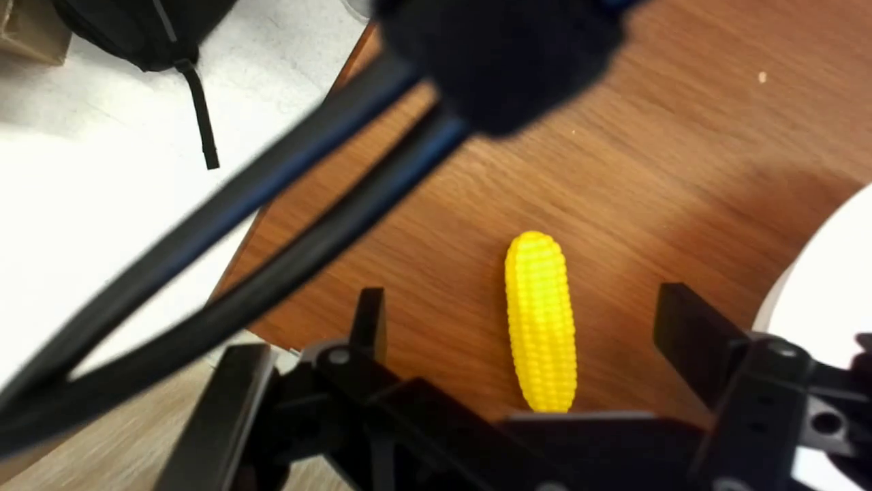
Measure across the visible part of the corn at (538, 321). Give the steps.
True span ≈ 3.0 cm
Edge pixels: (508, 324), (573, 319)
Span in pixels = √((573 - 508)² + (324 - 319)²) = 65 px
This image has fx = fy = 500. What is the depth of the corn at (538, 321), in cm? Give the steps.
Depth = focal length · true span / span in pixels = 500 · 3.0 / 65 = 23.1 cm
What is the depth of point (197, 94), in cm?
101.8
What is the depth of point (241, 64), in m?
1.02
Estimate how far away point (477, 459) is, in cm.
7.8
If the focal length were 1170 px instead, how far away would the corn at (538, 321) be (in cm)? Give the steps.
Depth = focal length · true span / span in pixels = 1170 · 3.0 / 65 = 54.0 cm
